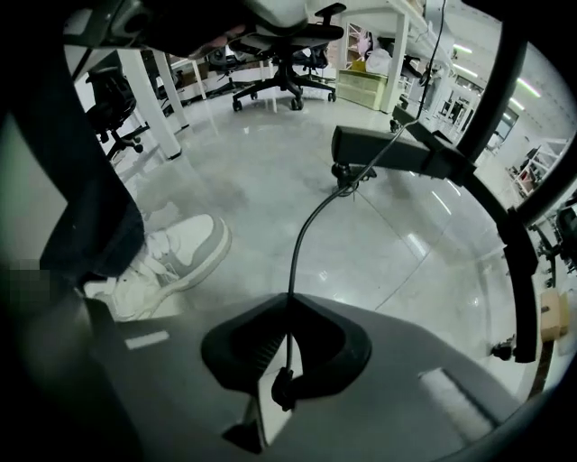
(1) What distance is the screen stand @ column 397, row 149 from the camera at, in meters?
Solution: Approx. 0.163 meters
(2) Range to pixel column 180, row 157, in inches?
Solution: Approx. 14.4 inches
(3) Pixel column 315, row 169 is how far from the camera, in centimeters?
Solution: Approx. 29.3 centimeters
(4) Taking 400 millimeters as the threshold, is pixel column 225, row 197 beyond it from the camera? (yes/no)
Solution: No
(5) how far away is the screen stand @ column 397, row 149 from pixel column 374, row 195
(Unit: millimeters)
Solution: Approx. 104 millimeters
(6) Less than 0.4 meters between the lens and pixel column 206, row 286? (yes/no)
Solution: Yes
